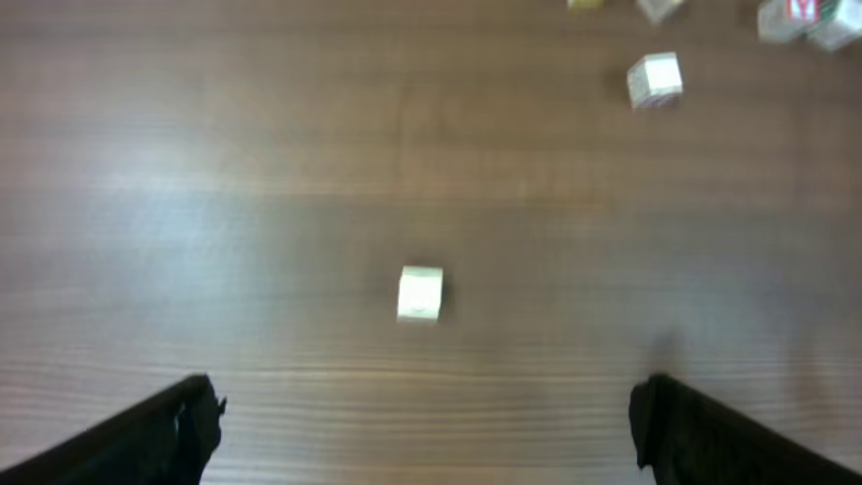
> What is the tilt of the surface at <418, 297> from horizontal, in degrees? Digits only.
4
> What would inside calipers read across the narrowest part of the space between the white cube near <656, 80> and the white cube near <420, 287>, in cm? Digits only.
22.8
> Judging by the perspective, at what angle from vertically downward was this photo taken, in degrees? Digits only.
9
